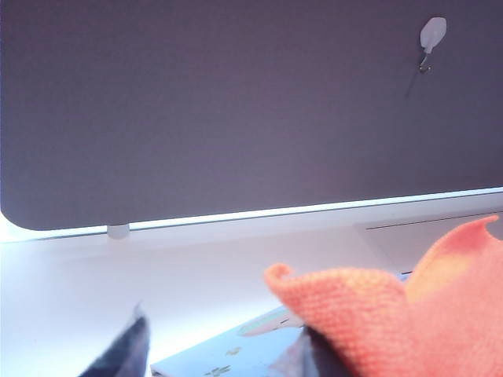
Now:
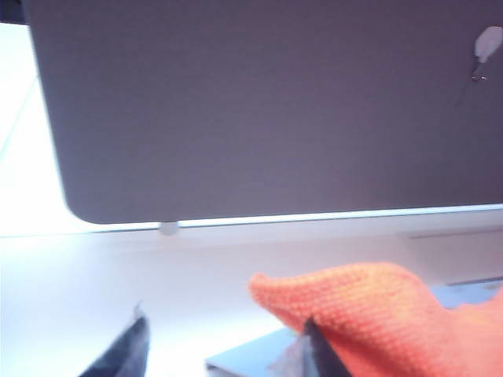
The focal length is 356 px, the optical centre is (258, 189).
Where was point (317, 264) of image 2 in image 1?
[274, 260]
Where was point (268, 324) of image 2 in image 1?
[222, 326]
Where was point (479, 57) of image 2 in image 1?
[424, 48]
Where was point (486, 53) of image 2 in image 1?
[431, 43]
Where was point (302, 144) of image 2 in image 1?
[253, 140]
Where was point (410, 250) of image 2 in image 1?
[366, 241]
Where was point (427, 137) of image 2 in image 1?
[377, 129]
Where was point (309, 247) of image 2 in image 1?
[266, 243]
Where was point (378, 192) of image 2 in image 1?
[333, 185]
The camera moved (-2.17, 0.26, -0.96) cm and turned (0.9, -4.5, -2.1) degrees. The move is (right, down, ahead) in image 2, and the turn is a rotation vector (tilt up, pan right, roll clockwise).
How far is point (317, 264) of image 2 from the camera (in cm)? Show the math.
In image 1: (274, 260)
Lens distortion: small
Corrected for the turn = (274, 260) rotated by (-0.9, 4.5, 2.1) degrees = (300, 267)
Parallax in x = 300 - 317 = -17 px
Pixels from centre = 300 - 258 = 42 px
Depth = (focal length · move right - pixels from centre · move ahead) / parallax = (356 · (-2.17) - 42 · (-0.96)) / (-17) = (-772.52 - (-40.32)) / (-17) = -732.2 / (-17) = 43.1 cm
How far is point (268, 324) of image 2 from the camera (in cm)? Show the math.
In image 1: (222, 326)
Lens distortion: small
Corrected for the turn = (222, 326) rotated by (-0.9, 4.5, 2.1) degrees = (245, 331)
Parallax in x = 245 - 268 = -23 px
Pixels from centre = 245 - 258 = -13 px
Depth = (focal length · move right - pixels from centre · move ahead) / parallax = (356 · (-2.17) - (-13) · (-0.96)) / (-23) = (-772.52 - 12.48) / (-23) = -785 / (-23) = 34.1 cm
